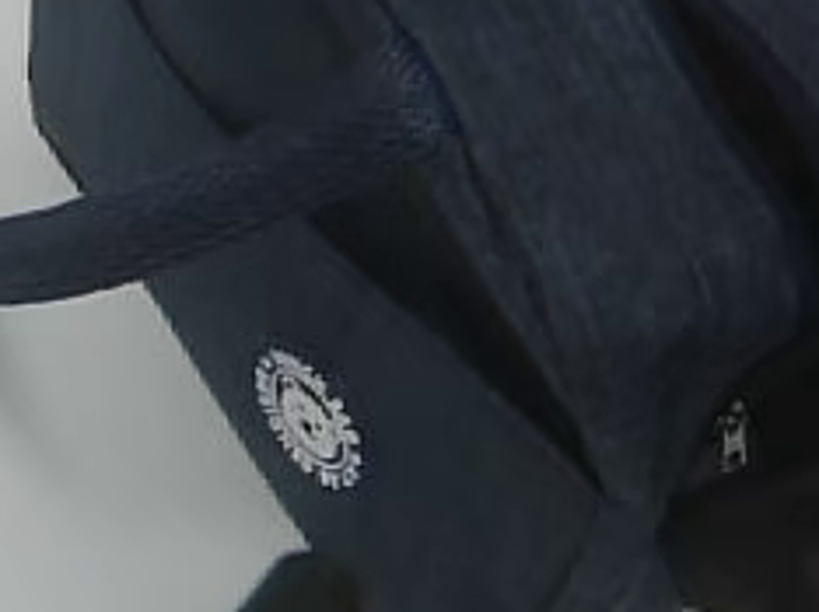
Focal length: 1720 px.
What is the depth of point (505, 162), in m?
0.24
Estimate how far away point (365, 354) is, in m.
0.30
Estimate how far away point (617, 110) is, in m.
0.25
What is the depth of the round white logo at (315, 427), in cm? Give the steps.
Actual size ≈ 3.0 cm
Opposite edges: (267, 355), (352, 484)
Size in the image = √((352 − 267)² + (484 − 355)²) = 154 px
Depth = focal length × actual size ÷ size in the image = 1720 × 3.0 ÷ 154 = 33.5 cm
